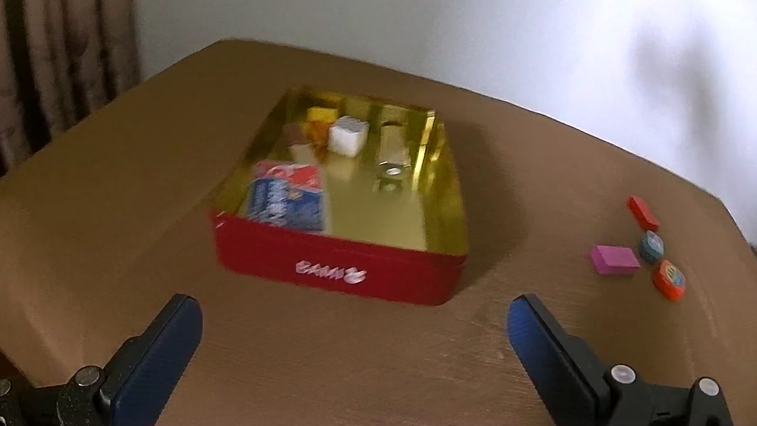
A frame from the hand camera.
[request] A curtain drawn sideways across the camera's view hides the pink block at x=614, y=259 sooner than the white cube at x=348, y=138. Was it drawn from the left or right?
[reply] right
[request] If the photo is trimmed a little at a time from the top, which of the silvery bar at x=392, y=147 or the red block at x=641, y=211 gets cut off first?
[reply] the silvery bar
[request] Which side of the pink block at x=614, y=259, right or left in the camera view, faces away from the yellow block at x=320, y=115?
[reply] right
[request] Scanning upward from the bottom edge of the image, which of the pink block at x=614, y=259 or the silvery bar at x=392, y=147 do you hit first?
[reply] the pink block
[request] If this image were a map with north pointing up, which of the white cube at x=348, y=138 or the red block at x=641, y=211 would lie further north?
[reply] the white cube
[request] With a dark bar growing down from the image's top, would the yellow block at x=320, y=115 stay uncovered longer than the pink block at x=614, y=259?
[reply] no
